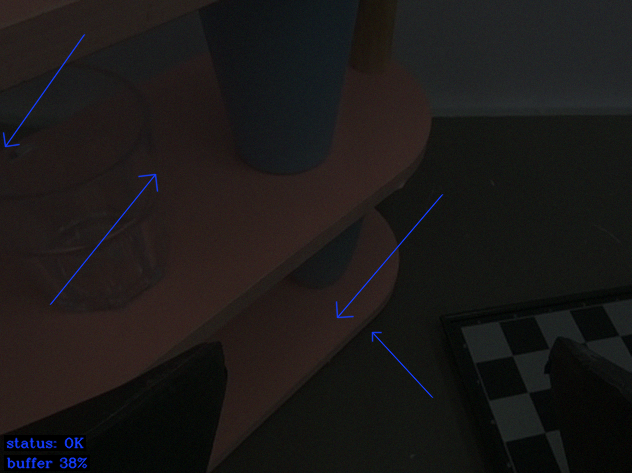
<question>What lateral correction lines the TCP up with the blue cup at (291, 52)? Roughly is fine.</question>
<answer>Left 5 cm</answer>
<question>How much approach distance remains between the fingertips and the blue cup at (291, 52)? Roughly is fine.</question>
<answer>18 cm</answer>
